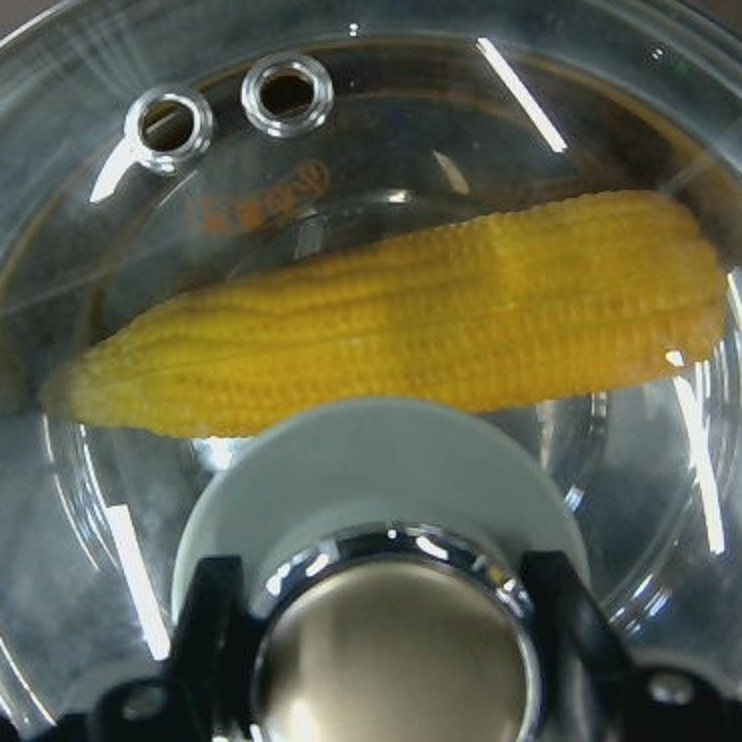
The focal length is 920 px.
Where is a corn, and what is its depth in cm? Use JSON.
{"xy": [589, 293], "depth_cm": 22.3}
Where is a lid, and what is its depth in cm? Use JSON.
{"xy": [295, 161], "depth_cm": 25.9}
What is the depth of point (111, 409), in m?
0.249
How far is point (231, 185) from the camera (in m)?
0.255
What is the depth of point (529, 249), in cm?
22.9
